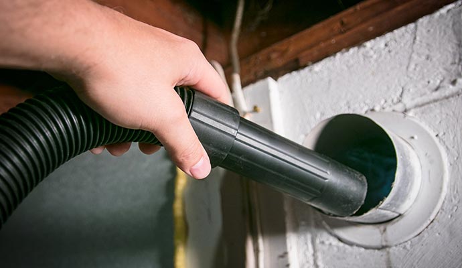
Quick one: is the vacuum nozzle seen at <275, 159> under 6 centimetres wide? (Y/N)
Y
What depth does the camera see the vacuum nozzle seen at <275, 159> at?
~42.1 centimetres
